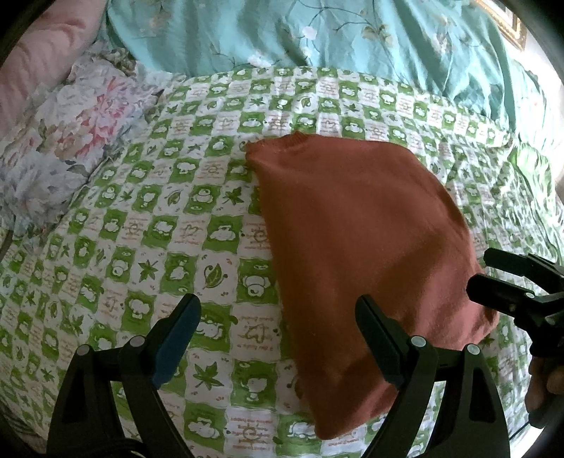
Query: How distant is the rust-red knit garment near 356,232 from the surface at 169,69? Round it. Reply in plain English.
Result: From the surface at 169,69 to the rust-red knit garment near 356,232 it is 49 cm.
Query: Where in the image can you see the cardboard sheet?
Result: I can't tell, because I don't see any cardboard sheet.
